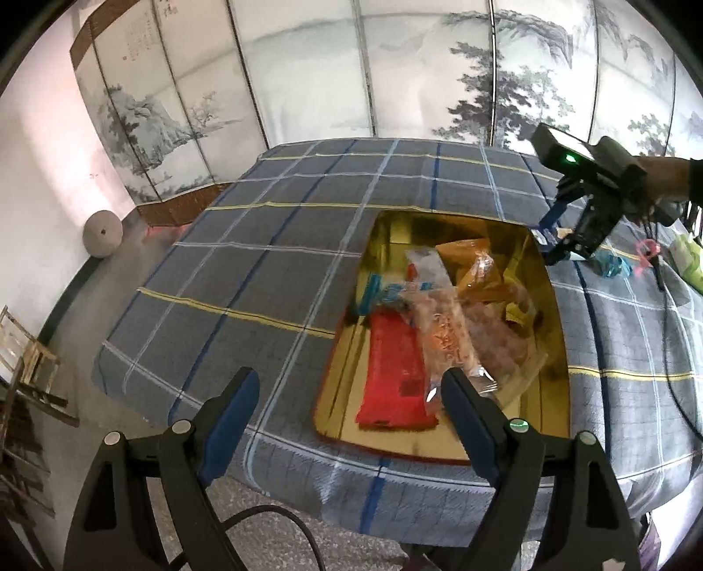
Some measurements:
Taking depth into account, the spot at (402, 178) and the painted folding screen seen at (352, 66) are 78.6cm apart.
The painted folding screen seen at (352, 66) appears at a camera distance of 77.5cm.
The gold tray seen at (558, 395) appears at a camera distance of 14.7cm.
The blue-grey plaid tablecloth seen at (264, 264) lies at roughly 33.5cm from the camera.
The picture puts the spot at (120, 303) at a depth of 137.9cm.
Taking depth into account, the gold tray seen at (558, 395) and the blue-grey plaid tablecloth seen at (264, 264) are 34.6cm apart.
